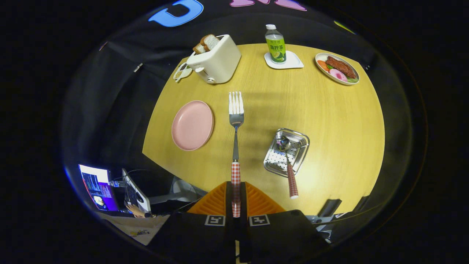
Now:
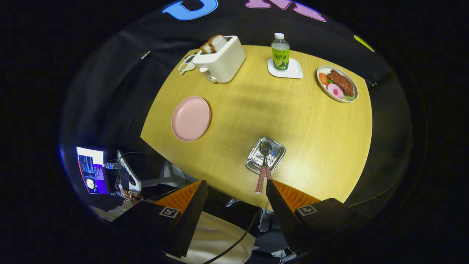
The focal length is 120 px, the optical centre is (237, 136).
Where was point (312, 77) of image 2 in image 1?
[312, 65]
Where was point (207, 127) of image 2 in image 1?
[211, 132]
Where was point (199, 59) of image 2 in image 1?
[194, 59]
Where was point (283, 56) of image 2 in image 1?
[279, 46]
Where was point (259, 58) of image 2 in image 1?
[254, 54]
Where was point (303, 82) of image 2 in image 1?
[305, 71]
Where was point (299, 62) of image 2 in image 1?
[295, 53]
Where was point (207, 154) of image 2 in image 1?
[217, 162]
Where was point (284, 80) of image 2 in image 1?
[286, 72]
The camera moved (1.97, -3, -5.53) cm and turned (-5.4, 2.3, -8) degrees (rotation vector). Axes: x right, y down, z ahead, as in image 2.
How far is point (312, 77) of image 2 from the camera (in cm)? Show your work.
Match in image 1: (312, 65)
Lens distortion: too large to triangulate
Depth by eye ≈ 35.5 cm
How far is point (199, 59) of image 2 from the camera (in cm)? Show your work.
Match in image 1: (194, 59)
Lens distortion: too large to triangulate
Depth by eye ≈ 32.8 cm
